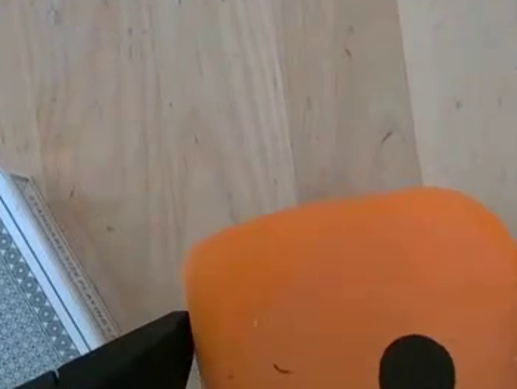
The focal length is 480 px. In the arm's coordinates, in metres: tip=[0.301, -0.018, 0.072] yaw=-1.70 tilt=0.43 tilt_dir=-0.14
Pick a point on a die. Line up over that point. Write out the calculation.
Die: pixel (362, 370)
Where the gripper would land: (367, 327)
Error right in the image: about -0.002 m
Error up in the image: about -0.007 m
Image right, in the arm's axes = (cos(yaw), sin(yaw)) = (cos(-1.70), sin(-1.70)) = (-0.129, -0.992)
Image up, in the arm's axes = (-sin(yaw), cos(yaw)) = (0.992, -0.129)
Move = error right * image right + error up * image up = -0.002 * (-0.129, -0.992) + (-0.007) * (0.992, -0.129) = (-0.007, 0.003) m
New position = tip + move = (0.301, -0.018) + (-0.007, 0.003) = (0.294, -0.015) m
Distance to move = sqrt((-0.007)^2 + 0.003^2) = 0.008 m
Lined up before the move (within 0.02 m)? 0.008 < 0.02, so yes
